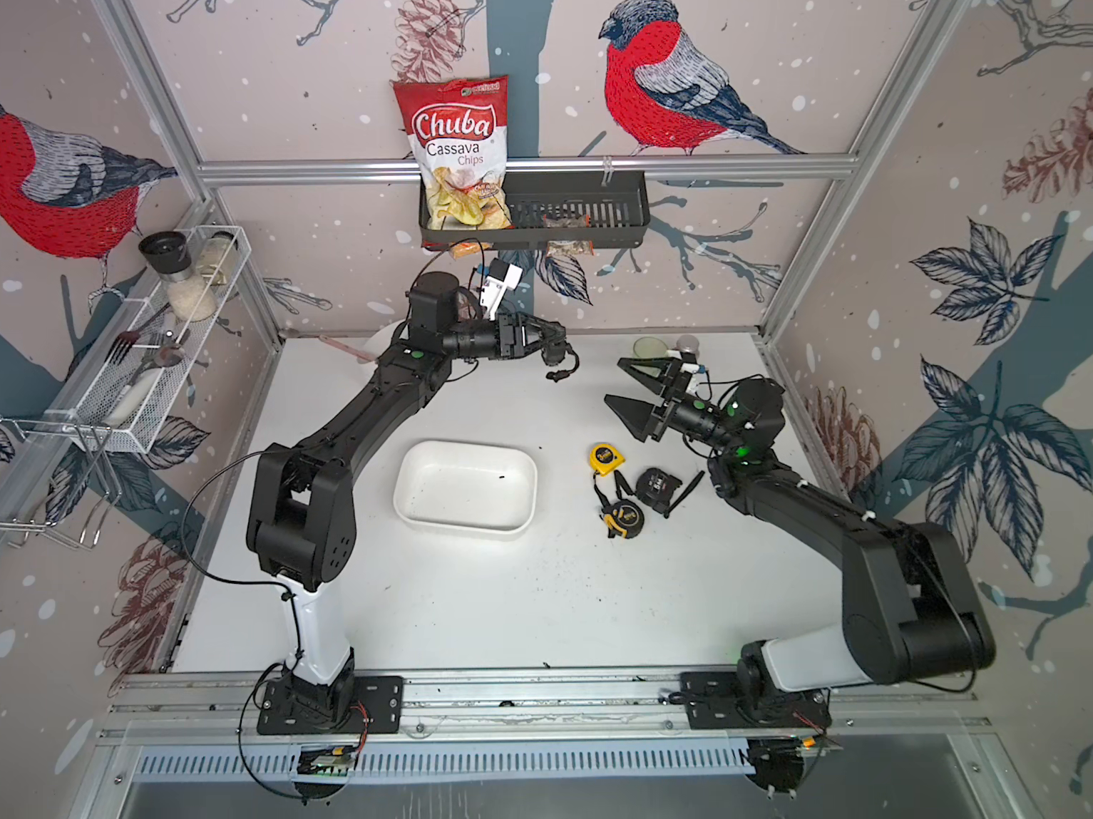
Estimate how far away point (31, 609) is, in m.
0.645
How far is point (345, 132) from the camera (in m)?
0.916
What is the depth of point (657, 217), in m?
1.075
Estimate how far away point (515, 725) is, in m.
0.737
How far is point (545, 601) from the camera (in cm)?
84.8
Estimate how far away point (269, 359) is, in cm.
125.7
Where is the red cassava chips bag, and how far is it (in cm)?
(459, 124), 82.9 cm
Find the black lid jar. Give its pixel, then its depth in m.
(190, 299), 0.792 m
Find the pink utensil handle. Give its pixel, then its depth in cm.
(338, 344), 102.4 cm
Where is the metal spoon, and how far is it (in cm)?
(165, 355), 71.9 cm
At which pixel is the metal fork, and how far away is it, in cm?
(126, 341), 72.0 cm
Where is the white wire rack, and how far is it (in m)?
(124, 397), 0.703 m
